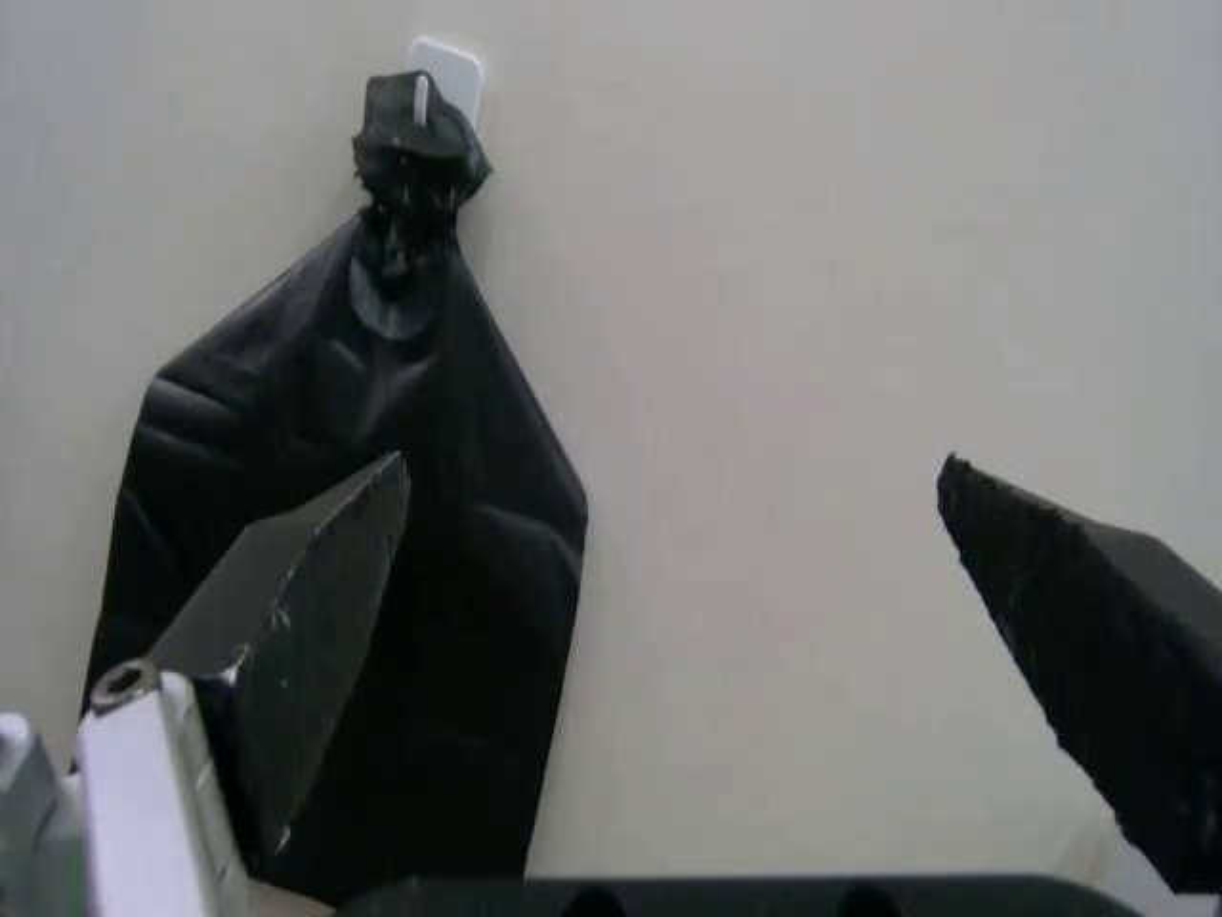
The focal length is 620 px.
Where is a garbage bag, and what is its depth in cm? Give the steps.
Position in the image: (371, 352)
Endpoints: (130, 447), (585, 524)
Size in the image = √((585 - 130)² + (524 - 447)²) = 461 px
True size ≈ 30.6 cm
Distance from the camera = focal length · true size / size in the image = 620 · 30.6 / 461 = 41.2 cm
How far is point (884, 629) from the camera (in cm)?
42.2
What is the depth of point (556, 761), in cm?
43.4
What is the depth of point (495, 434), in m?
0.407
